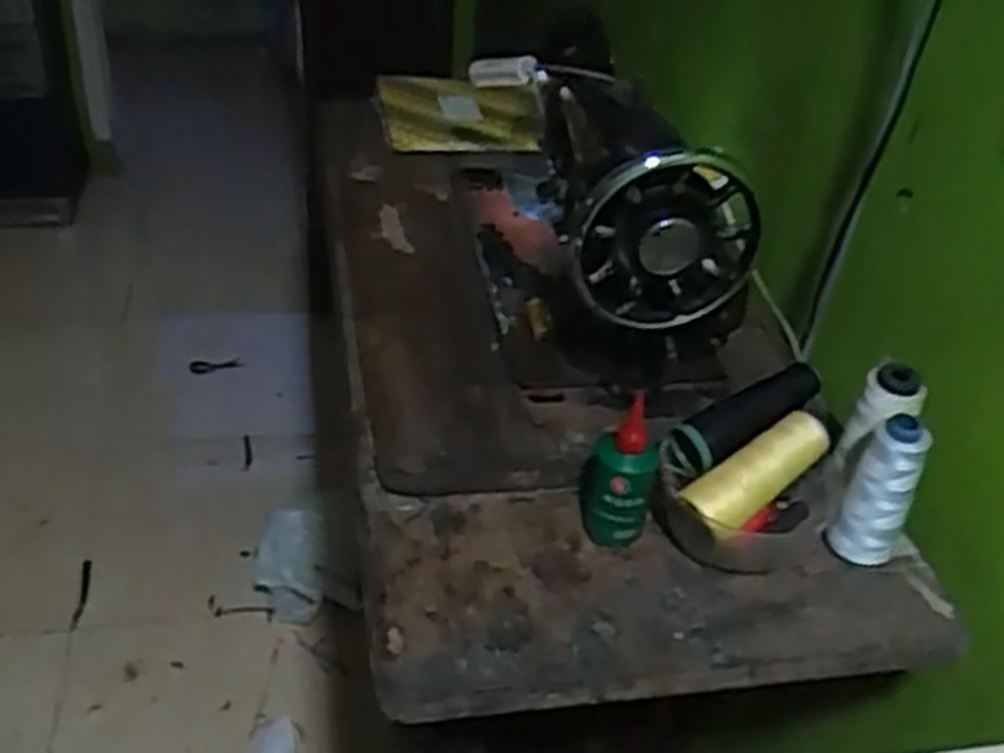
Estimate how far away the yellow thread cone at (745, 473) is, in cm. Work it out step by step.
Endpoints: (703, 520), (816, 417)
Real span ~ 10.4 cm
Apparent span = sqrt((816 - 703)**2 + (520 - 417)**2) = 153 px
Focal length ~ 1050 px
Distance = focal length * real span / apparent span = 1050 * 10.4 / 153 = 71.4 cm
